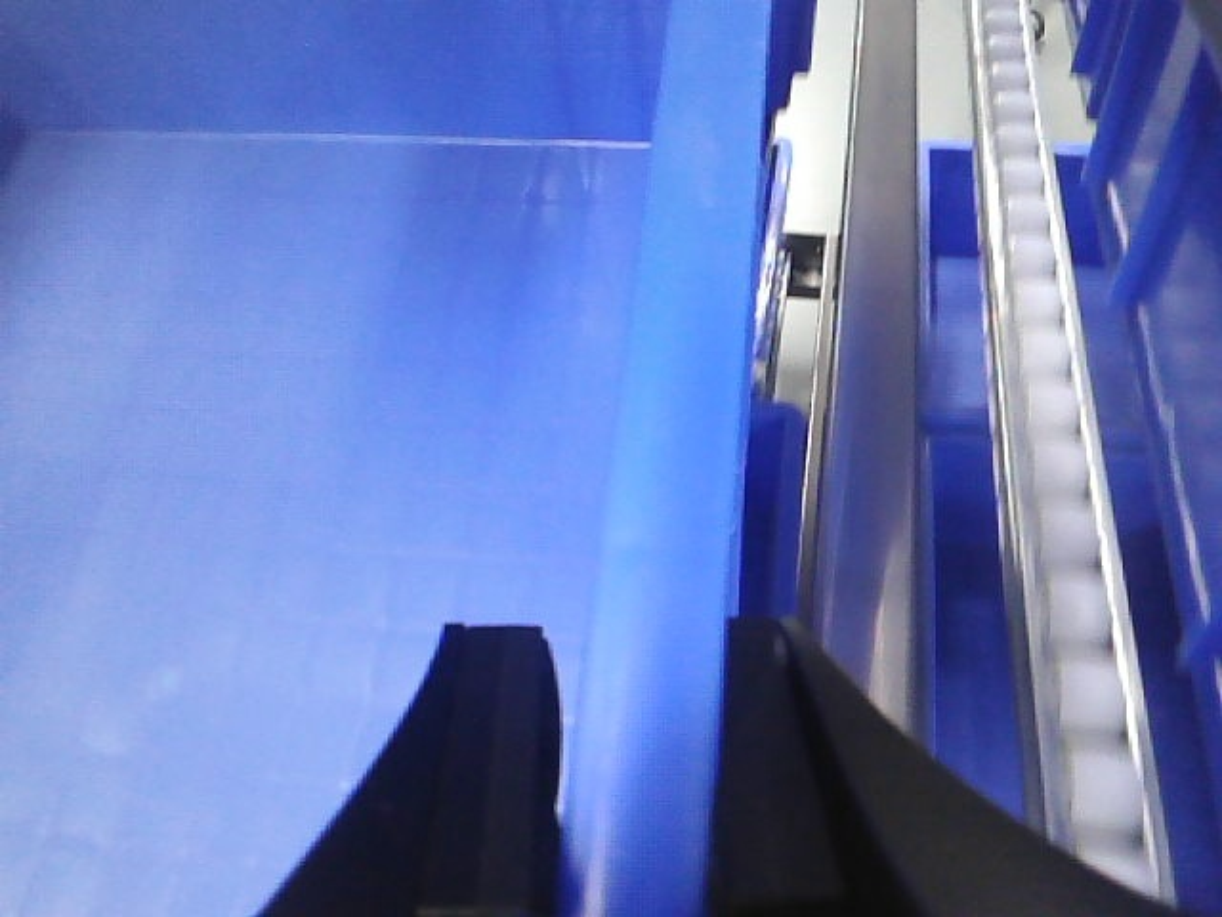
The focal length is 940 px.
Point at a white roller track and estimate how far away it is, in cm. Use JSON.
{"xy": [1100, 812], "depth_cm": 32.8}
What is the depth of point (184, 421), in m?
0.306
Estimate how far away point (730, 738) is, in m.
0.095
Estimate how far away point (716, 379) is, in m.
0.116
